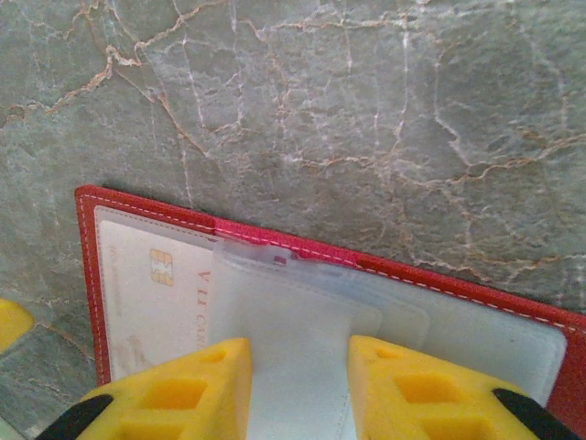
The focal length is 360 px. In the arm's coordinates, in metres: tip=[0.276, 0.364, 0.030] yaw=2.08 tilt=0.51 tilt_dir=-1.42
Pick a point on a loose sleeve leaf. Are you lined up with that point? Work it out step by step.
Loose sleeve leaf: pixel (302, 321)
Where the gripper would land: (302, 347)
Error right in the picture ≈ 0.000 m
Error up in the picture ≈ 0.008 m
Picture right, in the arm's axes = (cos(yaw), sin(yaw)) = (cos(2.08), sin(2.08)) = (-0.487, 0.873)
Picture up, in the arm's axes = (-sin(yaw), cos(yaw)) = (-0.873, -0.487)
Move = error right × picture right + error up × picture up = 0.000 × (-0.487, 0.873) + 0.008 × (-0.873, -0.487) = (-0.007, -0.004) m
Target = tip + move = (0.276, 0.364) + (-0.007, -0.004) = (0.269, 0.360) m
Distance to move = √((-0.007)² + (-0.004)²) = 0.008 m
Lined up (within 0.02 m)? 0.008 < 0.02, so yes
